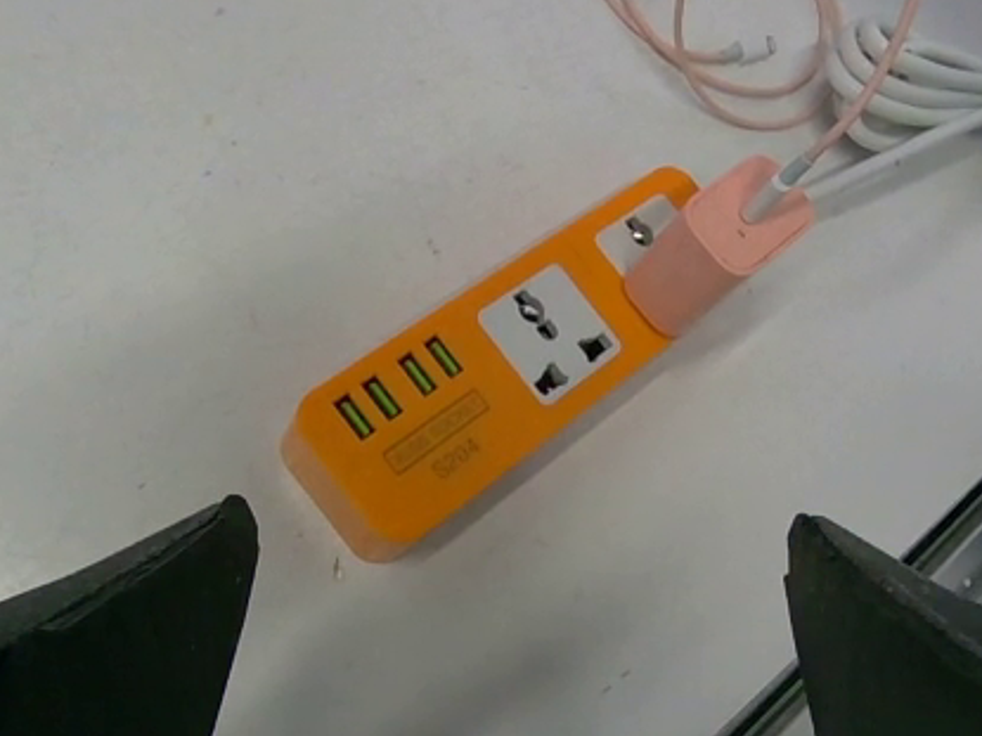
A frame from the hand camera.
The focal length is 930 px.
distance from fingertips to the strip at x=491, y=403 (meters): 0.116
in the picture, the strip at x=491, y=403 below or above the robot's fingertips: above
